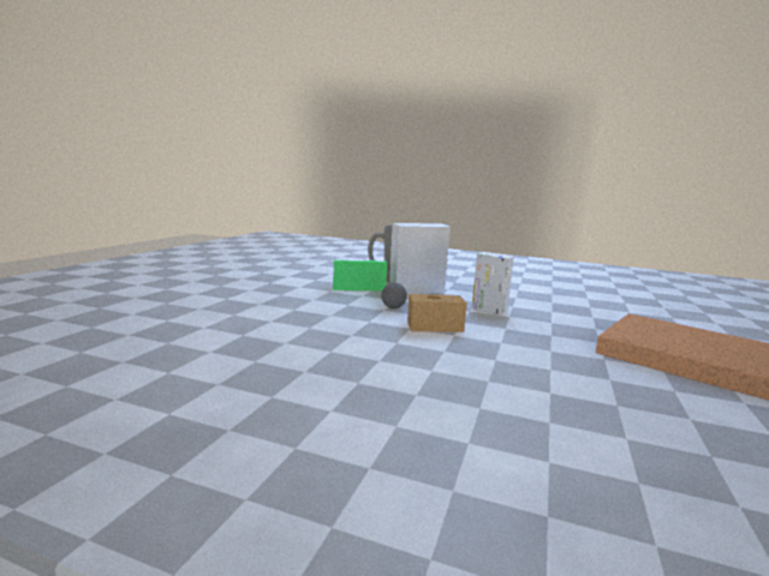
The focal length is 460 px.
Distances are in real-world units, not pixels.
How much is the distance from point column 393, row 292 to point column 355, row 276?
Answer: About 5.0 in
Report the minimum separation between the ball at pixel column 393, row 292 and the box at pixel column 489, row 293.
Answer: About 4.0 in
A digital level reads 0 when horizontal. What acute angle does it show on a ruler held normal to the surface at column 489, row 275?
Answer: About 0°
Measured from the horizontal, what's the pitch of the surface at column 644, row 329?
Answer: About 0°
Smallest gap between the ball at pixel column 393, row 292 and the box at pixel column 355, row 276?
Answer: About 3.2 in
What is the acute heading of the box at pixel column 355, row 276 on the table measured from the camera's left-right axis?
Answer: About 7°
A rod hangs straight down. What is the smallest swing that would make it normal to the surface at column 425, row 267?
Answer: About 90°
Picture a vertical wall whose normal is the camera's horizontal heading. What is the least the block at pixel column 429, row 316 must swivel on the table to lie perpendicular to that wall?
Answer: About 84°
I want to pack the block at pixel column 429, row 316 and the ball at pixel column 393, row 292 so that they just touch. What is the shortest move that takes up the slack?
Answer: About 1.8 in
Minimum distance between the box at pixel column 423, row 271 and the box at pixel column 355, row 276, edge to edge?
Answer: About 0.3 in
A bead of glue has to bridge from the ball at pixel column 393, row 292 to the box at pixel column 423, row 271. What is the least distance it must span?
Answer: About 2.2 in
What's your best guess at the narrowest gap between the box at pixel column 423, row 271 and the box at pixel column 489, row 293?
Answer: About 3.1 in
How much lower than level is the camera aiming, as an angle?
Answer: About 14°
